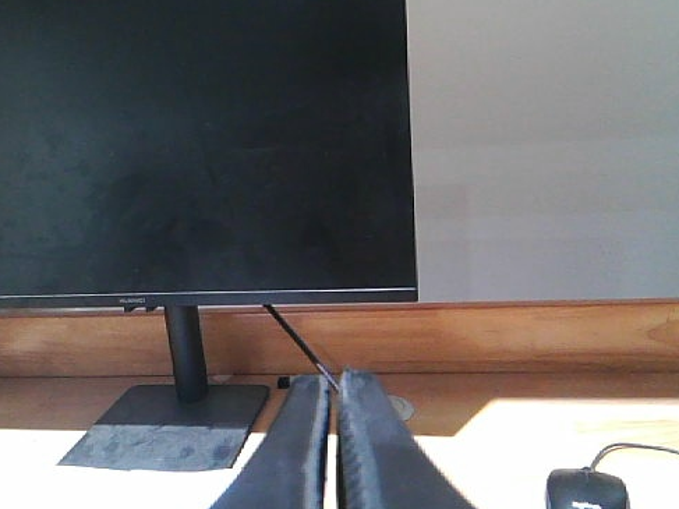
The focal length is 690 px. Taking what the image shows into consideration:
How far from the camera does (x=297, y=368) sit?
84.6cm

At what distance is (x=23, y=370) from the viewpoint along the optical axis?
35.65 inches

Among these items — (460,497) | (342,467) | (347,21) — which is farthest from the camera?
(347,21)

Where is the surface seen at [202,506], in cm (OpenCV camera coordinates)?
(-11.7, 21.8, 59.9)

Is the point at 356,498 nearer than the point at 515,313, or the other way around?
the point at 356,498

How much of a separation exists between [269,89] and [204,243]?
15.2cm

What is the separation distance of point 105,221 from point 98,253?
1.28 inches

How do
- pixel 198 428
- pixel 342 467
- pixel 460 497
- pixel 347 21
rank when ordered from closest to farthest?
pixel 460 497, pixel 342 467, pixel 347 21, pixel 198 428

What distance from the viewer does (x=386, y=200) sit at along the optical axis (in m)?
0.598

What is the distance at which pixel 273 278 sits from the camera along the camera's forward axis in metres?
0.631

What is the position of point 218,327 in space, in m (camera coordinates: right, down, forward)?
(-0.148, 0.089, 0.845)

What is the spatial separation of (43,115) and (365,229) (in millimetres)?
309

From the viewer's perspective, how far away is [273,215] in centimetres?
61.7

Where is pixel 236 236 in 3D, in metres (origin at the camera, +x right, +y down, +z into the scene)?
(-0.093, -0.016, 0.627)

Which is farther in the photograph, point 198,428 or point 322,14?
point 198,428

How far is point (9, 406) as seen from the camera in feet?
2.711

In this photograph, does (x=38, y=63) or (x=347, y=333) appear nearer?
(x=38, y=63)

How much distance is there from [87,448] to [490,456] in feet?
1.306

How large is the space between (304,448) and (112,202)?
58.9 centimetres

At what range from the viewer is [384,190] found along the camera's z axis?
0.596 m

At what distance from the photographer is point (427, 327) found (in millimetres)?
813

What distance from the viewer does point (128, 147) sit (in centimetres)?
62.2

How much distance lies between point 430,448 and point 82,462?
1.110 ft
